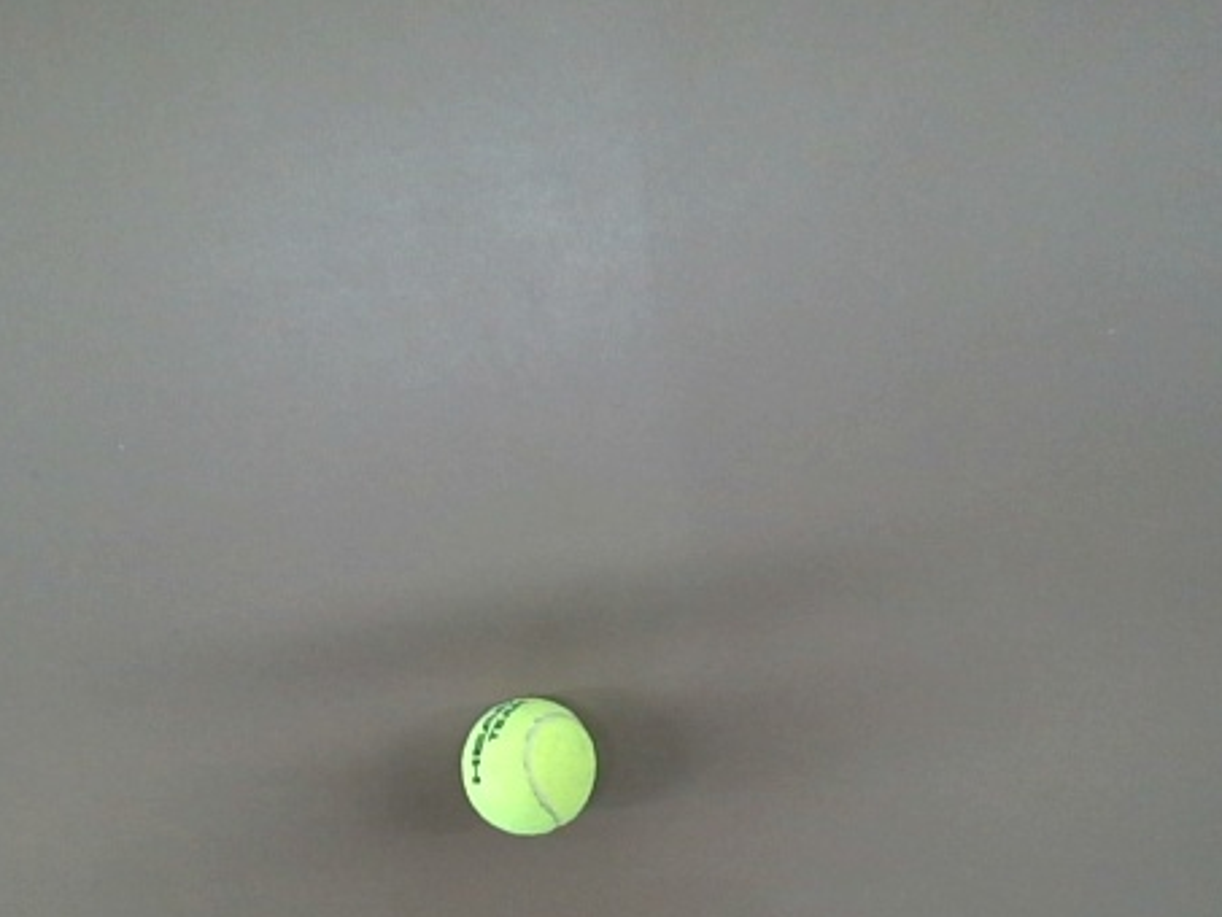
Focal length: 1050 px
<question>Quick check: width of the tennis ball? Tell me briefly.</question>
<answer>About 6.6cm.</answer>
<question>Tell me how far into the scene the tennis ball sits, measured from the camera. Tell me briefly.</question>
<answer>48.6cm, roughly.</answer>
